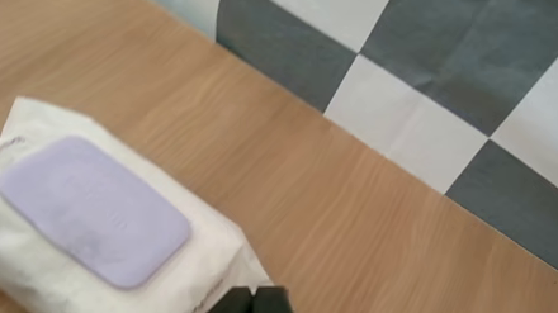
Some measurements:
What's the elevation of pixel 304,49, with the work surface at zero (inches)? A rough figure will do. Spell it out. Two inches.
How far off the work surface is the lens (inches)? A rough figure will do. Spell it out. Fourteen inches.
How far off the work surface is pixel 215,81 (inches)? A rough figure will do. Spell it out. Zero inches.
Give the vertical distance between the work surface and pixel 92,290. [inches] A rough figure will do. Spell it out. Three inches.
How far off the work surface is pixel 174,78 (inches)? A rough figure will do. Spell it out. Zero inches.
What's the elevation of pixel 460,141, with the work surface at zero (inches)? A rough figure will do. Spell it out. Two inches.
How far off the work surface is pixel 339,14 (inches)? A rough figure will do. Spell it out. Four inches.
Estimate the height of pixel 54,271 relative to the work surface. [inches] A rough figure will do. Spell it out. Three inches.
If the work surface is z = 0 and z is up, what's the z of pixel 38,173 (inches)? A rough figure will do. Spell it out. Three inches.
